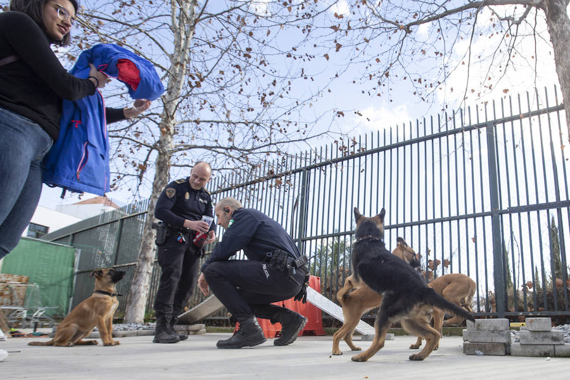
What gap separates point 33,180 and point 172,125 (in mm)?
7004

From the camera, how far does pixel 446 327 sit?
6652mm

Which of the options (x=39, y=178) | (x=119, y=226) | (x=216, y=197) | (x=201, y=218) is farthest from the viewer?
(x=119, y=226)

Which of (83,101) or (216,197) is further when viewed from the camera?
(216,197)

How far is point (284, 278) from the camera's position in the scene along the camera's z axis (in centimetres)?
412

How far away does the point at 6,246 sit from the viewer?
7.04 feet

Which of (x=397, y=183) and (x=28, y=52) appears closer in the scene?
(x=28, y=52)

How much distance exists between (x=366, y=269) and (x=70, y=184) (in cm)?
236

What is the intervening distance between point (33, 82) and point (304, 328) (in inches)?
228

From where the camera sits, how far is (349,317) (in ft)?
12.8

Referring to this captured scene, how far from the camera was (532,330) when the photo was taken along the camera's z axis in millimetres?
3369

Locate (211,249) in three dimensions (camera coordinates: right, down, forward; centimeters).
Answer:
(-202, 164, 1079)

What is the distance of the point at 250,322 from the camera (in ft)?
13.3

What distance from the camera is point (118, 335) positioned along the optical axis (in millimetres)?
6094

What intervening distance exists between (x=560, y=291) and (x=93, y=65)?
7086 mm

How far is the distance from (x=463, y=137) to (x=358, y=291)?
3359 millimetres

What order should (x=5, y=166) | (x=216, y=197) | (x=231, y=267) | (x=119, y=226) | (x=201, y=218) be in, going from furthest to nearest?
1. (x=119, y=226)
2. (x=216, y=197)
3. (x=201, y=218)
4. (x=231, y=267)
5. (x=5, y=166)

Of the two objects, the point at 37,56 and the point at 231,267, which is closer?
the point at 37,56

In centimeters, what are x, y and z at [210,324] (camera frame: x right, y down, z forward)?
(-182, 330, 964)

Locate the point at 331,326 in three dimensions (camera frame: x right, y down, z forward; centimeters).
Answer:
(92, 268, 773)

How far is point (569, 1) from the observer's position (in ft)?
14.2

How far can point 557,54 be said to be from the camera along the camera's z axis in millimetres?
4043

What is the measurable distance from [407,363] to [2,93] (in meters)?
3.01
